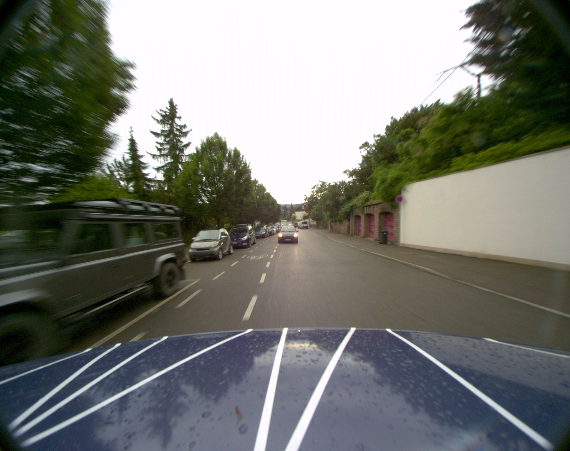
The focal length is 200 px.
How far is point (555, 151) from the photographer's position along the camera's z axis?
556cm

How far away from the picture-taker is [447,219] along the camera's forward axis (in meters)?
8.53

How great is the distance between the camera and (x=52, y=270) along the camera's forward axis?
2534 mm

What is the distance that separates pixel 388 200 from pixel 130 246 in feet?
42.9

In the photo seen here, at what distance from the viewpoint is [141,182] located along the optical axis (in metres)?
15.2

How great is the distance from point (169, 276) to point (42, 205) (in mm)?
2837

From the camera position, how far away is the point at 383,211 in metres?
14.6

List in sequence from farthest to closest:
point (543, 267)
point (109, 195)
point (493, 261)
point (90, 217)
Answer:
point (109, 195) → point (493, 261) → point (543, 267) → point (90, 217)

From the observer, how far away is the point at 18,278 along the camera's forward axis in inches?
96.7

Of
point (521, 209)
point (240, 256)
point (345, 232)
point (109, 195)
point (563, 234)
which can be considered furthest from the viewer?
point (345, 232)

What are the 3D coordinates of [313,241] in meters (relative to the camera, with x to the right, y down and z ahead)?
(2.65, 1.32, 19.34)

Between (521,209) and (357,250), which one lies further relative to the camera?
(357,250)

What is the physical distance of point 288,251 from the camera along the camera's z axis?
1212cm

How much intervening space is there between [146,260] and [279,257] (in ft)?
21.7

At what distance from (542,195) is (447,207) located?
311 cm

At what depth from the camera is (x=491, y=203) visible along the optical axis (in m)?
6.70

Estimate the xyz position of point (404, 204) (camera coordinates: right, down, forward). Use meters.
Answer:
(6.83, -1.34, 11.52)

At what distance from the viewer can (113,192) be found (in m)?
12.8

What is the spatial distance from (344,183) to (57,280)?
30663mm

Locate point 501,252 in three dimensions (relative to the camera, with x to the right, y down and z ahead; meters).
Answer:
(6.92, 0.81, 6.42)

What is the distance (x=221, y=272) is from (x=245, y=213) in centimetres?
1766

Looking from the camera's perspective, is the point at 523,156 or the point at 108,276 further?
the point at 523,156

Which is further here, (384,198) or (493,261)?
(384,198)
